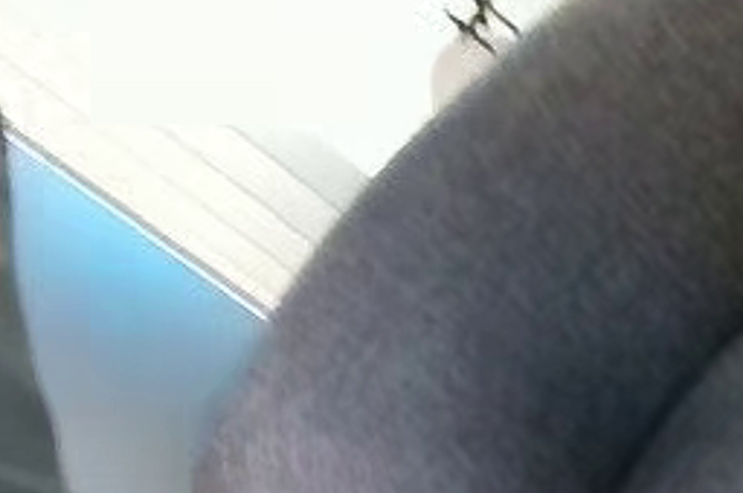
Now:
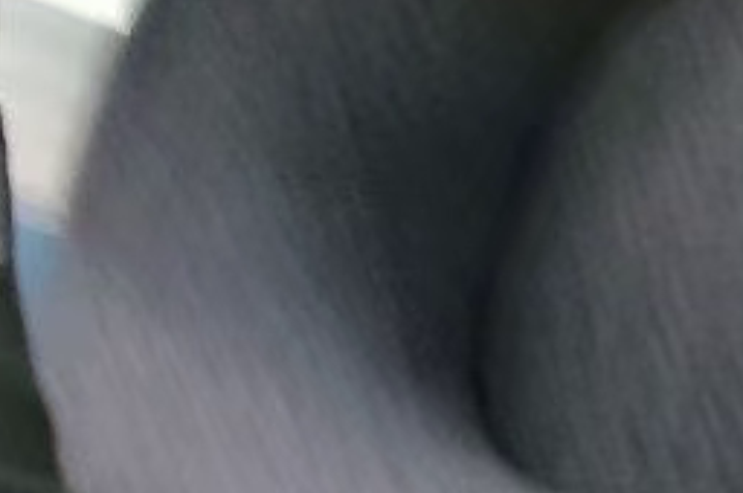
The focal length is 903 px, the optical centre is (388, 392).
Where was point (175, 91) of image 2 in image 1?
[395, 251]
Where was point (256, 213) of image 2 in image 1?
[427, 366]
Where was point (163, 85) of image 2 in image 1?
[387, 244]
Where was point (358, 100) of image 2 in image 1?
[543, 299]
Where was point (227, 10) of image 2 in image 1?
[459, 201]
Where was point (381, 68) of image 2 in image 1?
[571, 280]
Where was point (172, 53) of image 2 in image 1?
[403, 222]
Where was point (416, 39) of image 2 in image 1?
[609, 265]
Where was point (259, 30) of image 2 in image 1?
[479, 223]
